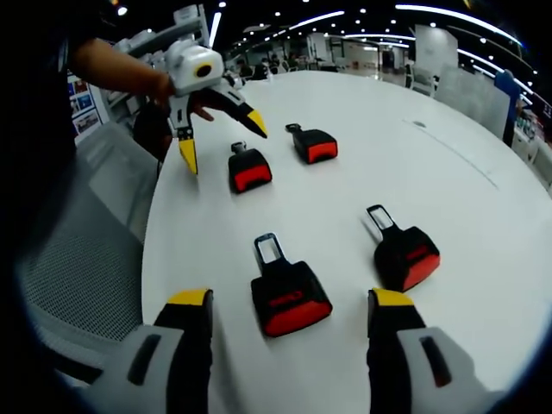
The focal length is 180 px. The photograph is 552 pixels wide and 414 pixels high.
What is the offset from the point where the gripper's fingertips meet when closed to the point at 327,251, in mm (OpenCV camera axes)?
(36, -26, 32)

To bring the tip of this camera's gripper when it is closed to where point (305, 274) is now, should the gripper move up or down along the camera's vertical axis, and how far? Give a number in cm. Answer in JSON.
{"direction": "up", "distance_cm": 1.8}

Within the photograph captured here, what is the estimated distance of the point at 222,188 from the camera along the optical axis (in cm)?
24.4

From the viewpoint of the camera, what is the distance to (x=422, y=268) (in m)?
0.10

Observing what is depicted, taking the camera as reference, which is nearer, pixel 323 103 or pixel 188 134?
pixel 188 134

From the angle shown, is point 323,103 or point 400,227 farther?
point 323,103

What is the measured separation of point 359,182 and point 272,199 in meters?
0.11

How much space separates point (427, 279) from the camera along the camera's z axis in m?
0.12

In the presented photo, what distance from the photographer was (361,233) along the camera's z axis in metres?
0.16

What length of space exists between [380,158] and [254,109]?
8.09 inches

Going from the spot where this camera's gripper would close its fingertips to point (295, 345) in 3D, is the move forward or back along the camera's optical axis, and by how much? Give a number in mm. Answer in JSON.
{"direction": "back", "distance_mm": 18}

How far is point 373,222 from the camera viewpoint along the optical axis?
0.520 ft

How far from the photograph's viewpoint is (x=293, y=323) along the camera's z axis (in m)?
0.10

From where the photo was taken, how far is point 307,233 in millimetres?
173

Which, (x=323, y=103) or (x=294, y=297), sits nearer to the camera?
(x=294, y=297)

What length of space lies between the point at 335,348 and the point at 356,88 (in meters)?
0.85

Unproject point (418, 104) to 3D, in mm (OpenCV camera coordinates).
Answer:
(515, -405, 454)

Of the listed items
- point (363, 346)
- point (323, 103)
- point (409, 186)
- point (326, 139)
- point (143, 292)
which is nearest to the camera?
point (363, 346)

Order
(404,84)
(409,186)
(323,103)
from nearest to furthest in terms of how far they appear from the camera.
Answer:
(409,186) → (323,103) → (404,84)

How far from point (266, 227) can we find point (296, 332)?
0.351 ft

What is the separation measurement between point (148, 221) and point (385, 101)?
28.19 inches

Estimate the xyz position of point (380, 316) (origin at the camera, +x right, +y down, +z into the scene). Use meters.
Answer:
(0.043, 0.046, 0.062)

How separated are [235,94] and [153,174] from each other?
0.28 metres

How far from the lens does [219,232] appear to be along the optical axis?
0.627ft

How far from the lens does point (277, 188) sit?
0.734 feet

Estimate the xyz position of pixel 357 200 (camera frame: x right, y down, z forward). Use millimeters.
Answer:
(83, -12, 191)

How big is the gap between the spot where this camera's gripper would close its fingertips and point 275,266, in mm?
24
